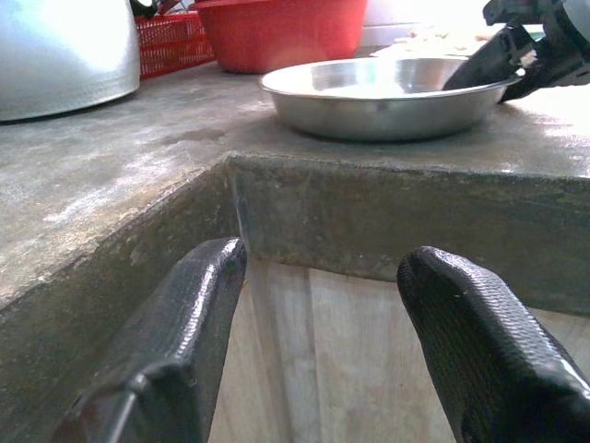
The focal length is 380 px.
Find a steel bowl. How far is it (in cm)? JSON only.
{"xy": [357, 99], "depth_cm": 19.5}
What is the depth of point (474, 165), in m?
0.187
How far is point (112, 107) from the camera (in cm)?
40.1
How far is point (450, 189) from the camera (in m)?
0.187
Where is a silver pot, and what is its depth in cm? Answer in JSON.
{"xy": [68, 51], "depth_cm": 34.8}
